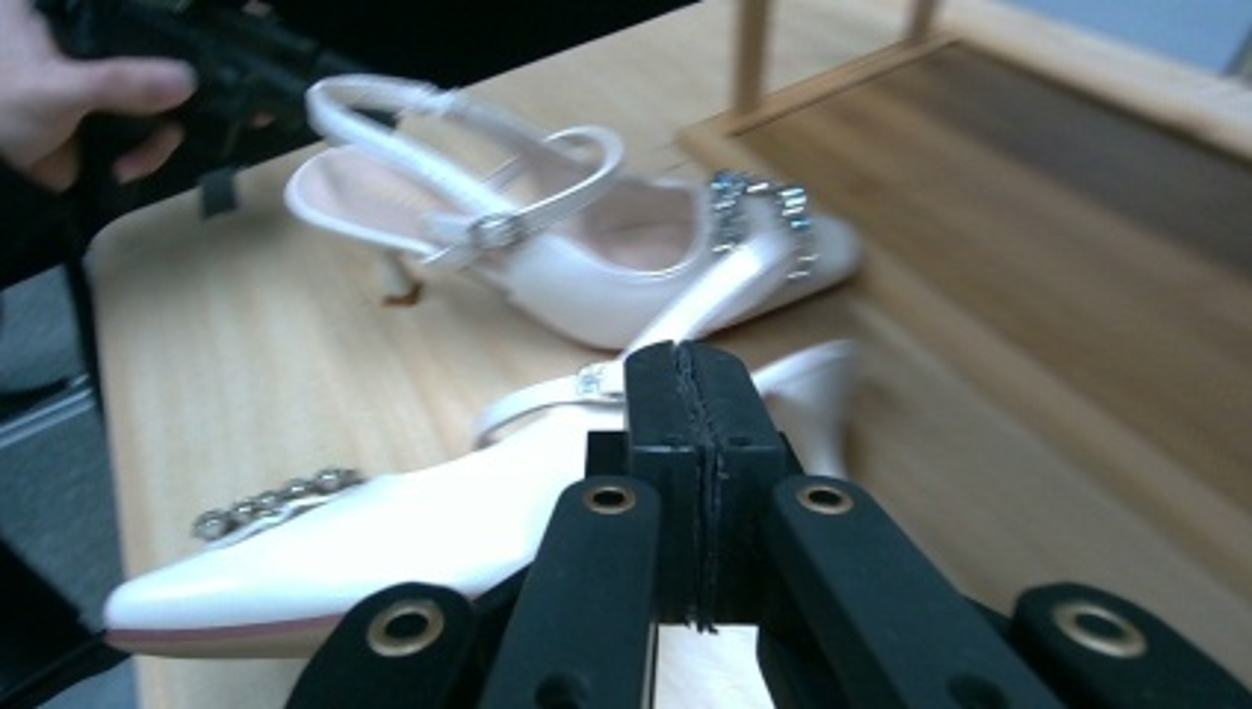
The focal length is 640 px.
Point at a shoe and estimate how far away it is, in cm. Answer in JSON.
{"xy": [580, 234], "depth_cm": 26.1}
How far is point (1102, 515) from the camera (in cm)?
21.3
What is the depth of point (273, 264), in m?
0.333
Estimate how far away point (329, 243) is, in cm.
34.1
